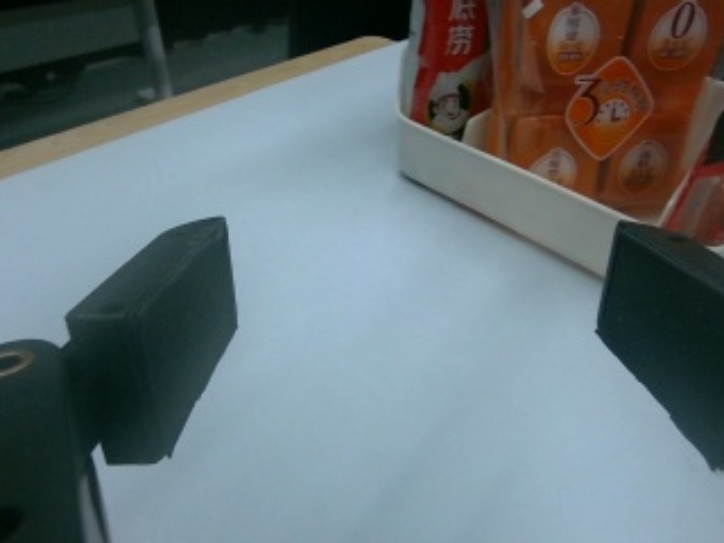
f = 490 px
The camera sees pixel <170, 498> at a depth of 7.5 in.
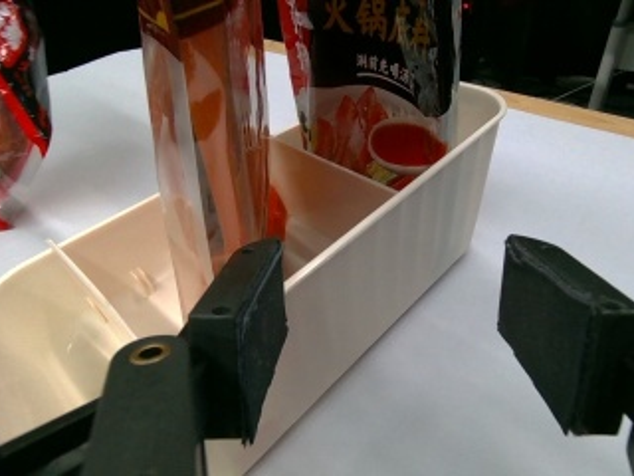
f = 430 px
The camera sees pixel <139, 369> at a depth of 2.5 in.
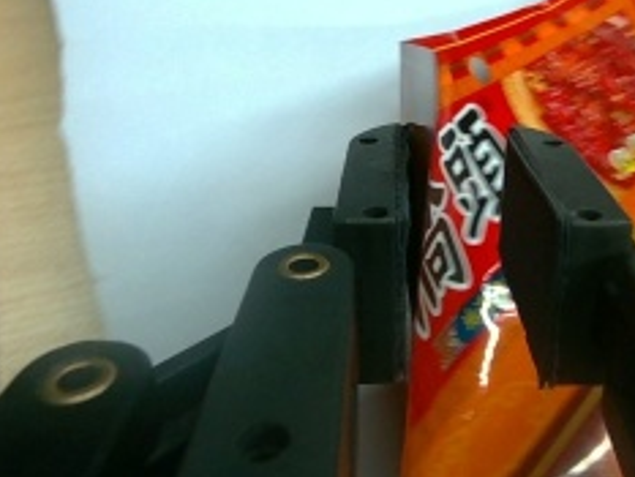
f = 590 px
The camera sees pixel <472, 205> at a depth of 4.6 in.
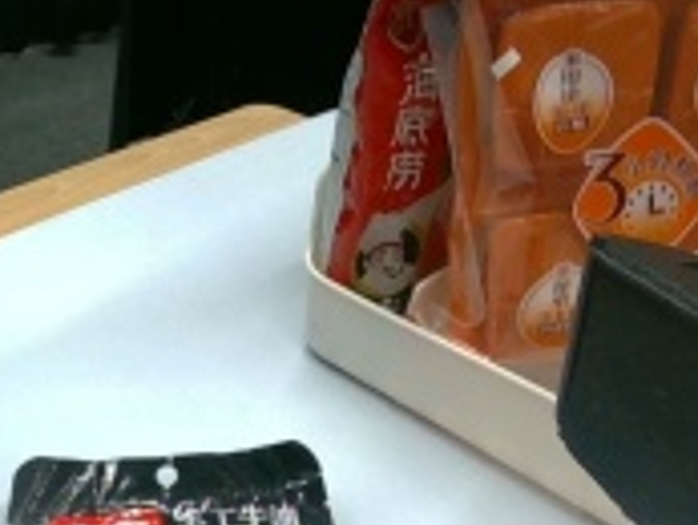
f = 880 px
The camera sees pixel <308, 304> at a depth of 16.2 in.
